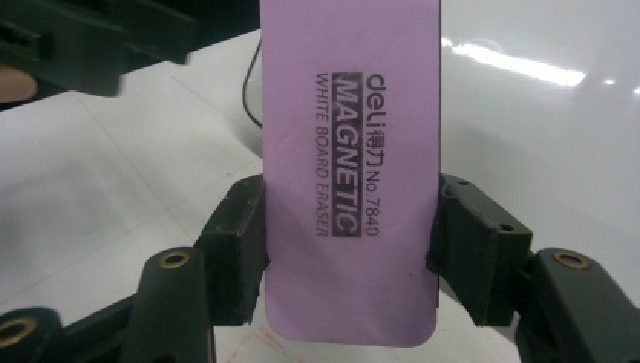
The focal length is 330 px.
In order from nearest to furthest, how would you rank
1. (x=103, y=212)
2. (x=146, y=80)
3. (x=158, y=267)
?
(x=158, y=267)
(x=103, y=212)
(x=146, y=80)

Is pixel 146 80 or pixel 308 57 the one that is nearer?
pixel 308 57

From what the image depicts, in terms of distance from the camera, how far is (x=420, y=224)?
0.283 feet

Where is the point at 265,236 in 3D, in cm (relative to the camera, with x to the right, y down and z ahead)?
(-1.5, 1.5, 8.9)

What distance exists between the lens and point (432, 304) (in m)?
0.091

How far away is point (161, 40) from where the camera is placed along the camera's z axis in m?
0.165

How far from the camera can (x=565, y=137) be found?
0.791 feet

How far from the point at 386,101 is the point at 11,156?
1.131 feet

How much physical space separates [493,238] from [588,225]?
0.187 metres

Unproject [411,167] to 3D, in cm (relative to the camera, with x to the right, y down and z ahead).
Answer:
(2.3, -0.3, 8.4)

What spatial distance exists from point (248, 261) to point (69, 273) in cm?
18.3

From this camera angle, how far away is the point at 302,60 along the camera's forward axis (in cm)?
8.3

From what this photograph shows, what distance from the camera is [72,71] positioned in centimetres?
10.6

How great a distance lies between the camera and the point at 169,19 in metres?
0.162

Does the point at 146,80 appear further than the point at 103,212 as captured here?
Yes

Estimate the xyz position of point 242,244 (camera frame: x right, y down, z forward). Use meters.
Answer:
(-0.016, 0.013, 0.068)

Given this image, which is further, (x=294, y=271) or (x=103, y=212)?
(x=103, y=212)

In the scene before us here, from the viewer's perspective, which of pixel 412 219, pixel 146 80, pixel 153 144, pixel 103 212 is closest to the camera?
pixel 412 219

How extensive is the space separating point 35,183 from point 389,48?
297mm

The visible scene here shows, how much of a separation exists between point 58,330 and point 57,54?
9.3cm

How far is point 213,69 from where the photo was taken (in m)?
0.390

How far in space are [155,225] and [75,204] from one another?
7.1 centimetres

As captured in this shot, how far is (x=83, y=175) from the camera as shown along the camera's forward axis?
26.0 cm
